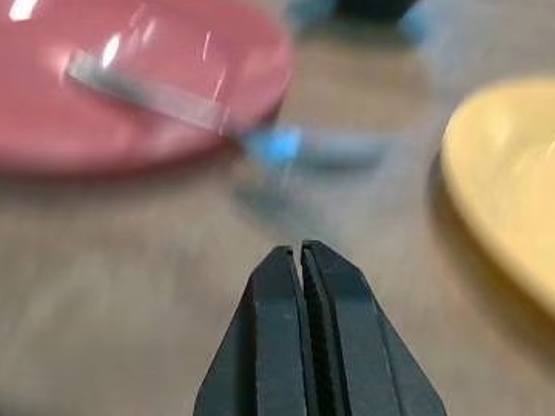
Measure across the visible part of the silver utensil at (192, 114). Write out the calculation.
Actual size ≈ 13.4 cm
Edge pixels: (77, 81), (372, 166)
Size in pixels = √((372 - 77)² + (166 - 81)²) = 307 px
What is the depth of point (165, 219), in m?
0.22
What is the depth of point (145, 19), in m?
0.34
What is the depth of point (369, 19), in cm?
38.6
